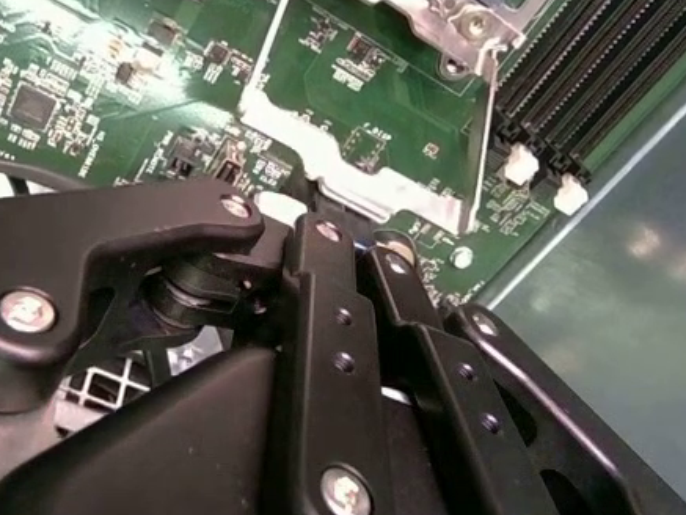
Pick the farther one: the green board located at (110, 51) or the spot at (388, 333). the green board located at (110, 51)
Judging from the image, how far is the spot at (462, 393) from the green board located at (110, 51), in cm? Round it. about 13 centimeters
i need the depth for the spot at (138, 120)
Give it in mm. about 179 millimeters
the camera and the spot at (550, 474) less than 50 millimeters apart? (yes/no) no
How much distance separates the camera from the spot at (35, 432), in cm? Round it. about 7 centimeters
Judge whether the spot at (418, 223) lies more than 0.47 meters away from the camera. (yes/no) no
